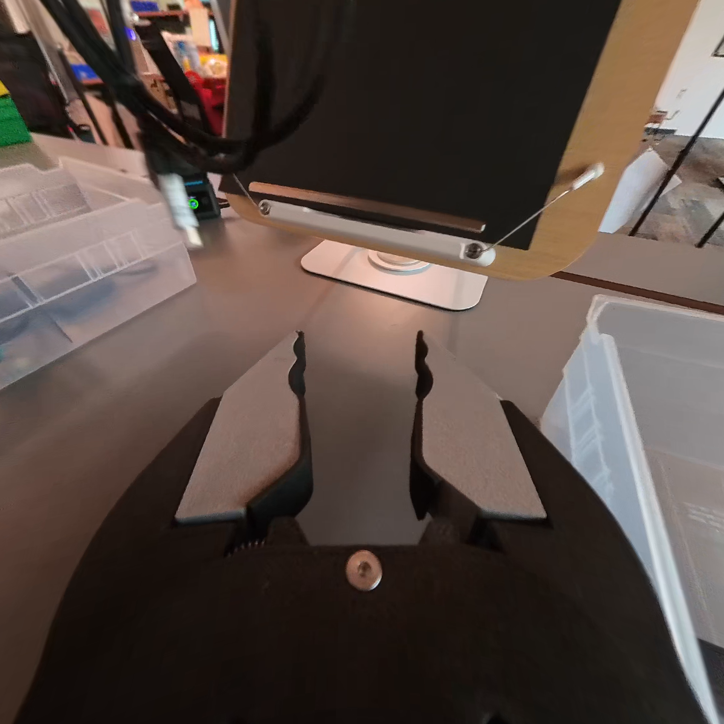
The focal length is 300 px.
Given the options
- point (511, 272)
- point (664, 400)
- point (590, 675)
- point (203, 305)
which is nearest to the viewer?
point (590, 675)

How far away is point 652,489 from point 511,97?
0.25m

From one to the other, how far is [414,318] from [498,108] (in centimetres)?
17.3

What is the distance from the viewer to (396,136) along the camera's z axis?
0.24 meters

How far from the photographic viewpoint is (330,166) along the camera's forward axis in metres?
0.26

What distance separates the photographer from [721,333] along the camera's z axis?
0.15 meters

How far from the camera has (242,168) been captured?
0.16m

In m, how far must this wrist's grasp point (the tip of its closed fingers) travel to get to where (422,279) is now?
0.24

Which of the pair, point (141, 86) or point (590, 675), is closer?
point (590, 675)

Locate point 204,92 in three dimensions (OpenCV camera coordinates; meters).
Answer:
(-1.046, -1.790, 2.018)

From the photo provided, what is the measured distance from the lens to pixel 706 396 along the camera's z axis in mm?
177

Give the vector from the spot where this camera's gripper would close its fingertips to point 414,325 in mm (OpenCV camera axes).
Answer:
(54, -23, 156)

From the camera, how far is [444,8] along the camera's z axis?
21.4 cm

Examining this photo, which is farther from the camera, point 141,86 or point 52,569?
point 52,569

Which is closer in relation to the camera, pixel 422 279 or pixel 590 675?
pixel 590 675

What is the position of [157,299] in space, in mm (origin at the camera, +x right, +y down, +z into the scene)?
(-224, -69, 333)

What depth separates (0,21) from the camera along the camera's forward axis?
2.42 meters

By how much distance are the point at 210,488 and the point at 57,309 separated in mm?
305

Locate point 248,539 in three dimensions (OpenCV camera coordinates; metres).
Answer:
(-0.024, 0.038, 0.065)

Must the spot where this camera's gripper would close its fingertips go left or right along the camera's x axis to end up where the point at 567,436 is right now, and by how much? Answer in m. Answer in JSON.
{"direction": "right", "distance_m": 0.118}

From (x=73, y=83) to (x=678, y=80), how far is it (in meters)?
6.52

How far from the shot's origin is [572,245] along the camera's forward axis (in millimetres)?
220

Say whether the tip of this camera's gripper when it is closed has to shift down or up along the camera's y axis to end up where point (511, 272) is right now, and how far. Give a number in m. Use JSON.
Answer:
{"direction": "up", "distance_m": 0.056}

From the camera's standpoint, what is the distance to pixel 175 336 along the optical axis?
29.7 centimetres

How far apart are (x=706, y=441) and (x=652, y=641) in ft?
0.76

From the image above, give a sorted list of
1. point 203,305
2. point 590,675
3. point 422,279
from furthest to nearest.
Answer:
point 422,279 > point 203,305 > point 590,675

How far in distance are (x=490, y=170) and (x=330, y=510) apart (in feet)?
0.85
